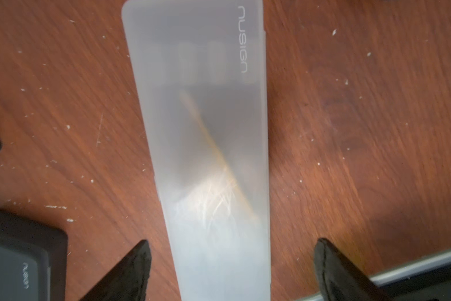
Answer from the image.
Q1. Left or right: where is the frosted case @ (206, 150) relative to the jaws?
A1. Left.

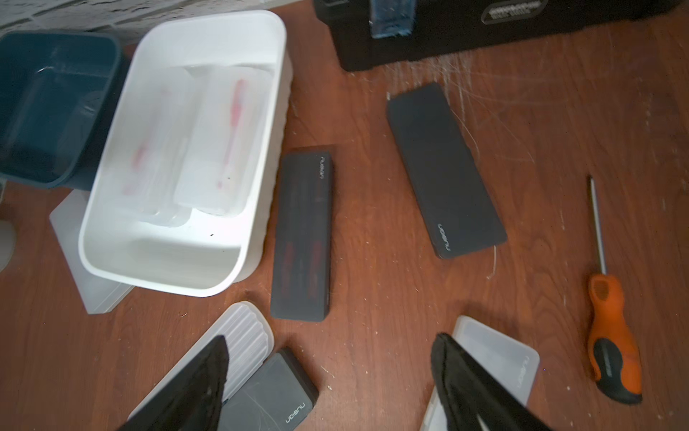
Q2. Left or right: where is the orange-handled screwdriver @ (612, 336) relative to the jaws?
A2. Right.

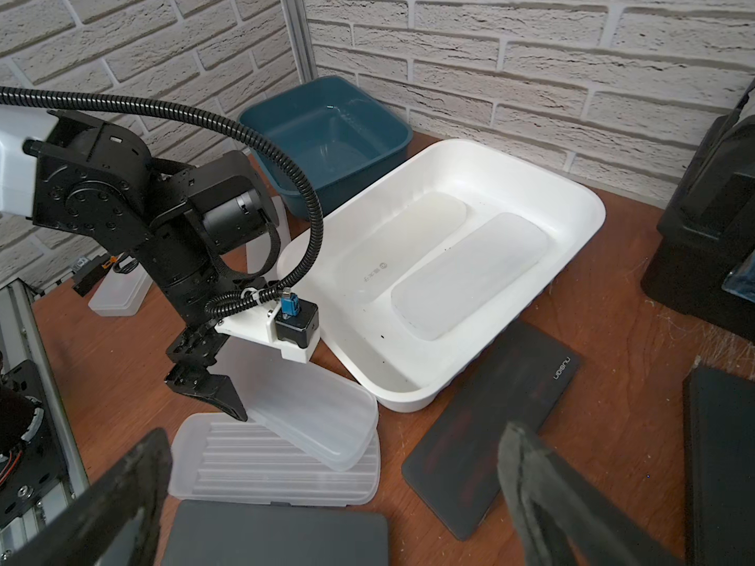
Q3. Left or right: where is the ribbed frosted case @ (268, 465) relative to the jaws?
A3. Left.

